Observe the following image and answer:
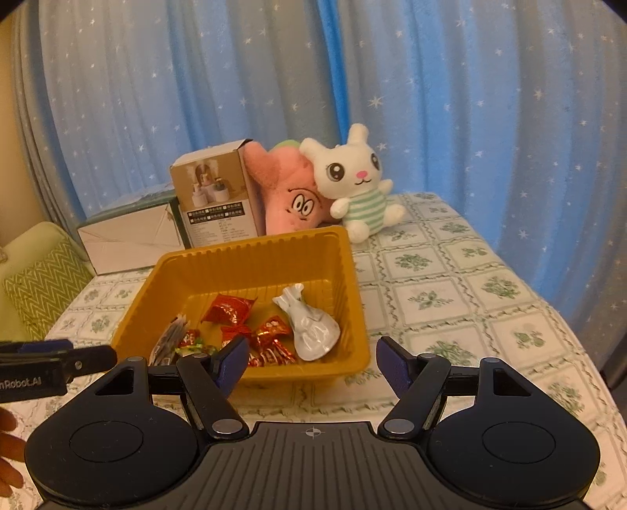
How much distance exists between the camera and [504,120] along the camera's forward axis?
0.517m

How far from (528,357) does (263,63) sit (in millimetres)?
763

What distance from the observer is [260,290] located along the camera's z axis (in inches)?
15.84

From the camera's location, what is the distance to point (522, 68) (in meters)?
0.418

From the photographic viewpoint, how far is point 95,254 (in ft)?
1.685

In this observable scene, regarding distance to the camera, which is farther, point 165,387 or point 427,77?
point 427,77

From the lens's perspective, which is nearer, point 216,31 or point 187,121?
point 216,31

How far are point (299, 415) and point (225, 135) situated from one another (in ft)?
2.356

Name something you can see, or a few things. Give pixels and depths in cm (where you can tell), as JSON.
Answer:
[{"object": "red packet", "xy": [229, 308], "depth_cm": 33.6}, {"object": "silver pouch", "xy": [309, 321], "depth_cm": 30.5}, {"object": "dark packet", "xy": [169, 341], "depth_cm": 29.3}, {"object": "green cushion", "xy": [42, 283]}, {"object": "pink plush", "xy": [290, 195], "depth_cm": 48.3}, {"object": "white bunny plush", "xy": [352, 184], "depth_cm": 43.8}]

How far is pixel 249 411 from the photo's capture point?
254mm

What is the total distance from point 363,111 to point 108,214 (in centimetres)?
57.6

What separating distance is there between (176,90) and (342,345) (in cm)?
83.1

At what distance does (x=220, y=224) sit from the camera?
50.6 cm

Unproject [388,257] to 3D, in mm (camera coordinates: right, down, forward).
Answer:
(114, -21, 431)

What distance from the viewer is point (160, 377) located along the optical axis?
0.080 metres

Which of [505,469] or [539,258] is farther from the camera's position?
[539,258]

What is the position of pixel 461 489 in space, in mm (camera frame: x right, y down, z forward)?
(26, 38, 36)

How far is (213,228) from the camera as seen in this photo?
50.9 centimetres
